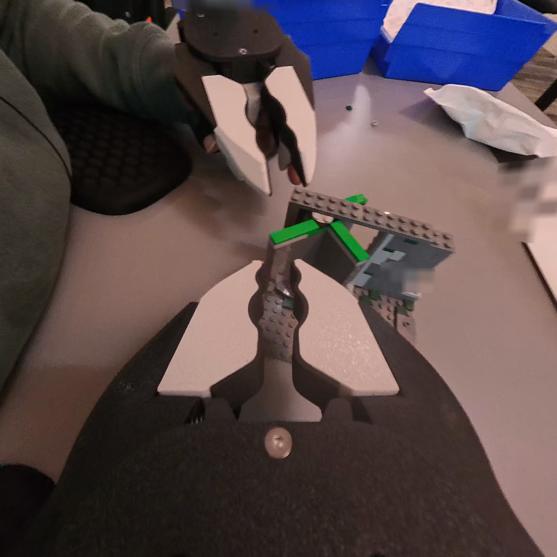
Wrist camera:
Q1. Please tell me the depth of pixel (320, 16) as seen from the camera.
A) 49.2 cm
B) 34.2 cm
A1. B) 34.2 cm

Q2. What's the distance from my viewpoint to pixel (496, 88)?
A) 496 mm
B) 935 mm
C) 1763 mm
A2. A) 496 mm

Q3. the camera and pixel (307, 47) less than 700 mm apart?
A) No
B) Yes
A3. B) Yes

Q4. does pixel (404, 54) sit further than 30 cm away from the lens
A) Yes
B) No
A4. A) Yes

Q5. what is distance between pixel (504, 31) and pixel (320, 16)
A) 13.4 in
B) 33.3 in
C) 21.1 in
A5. A) 13.4 in

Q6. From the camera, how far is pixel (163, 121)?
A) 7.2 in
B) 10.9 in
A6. B) 10.9 in

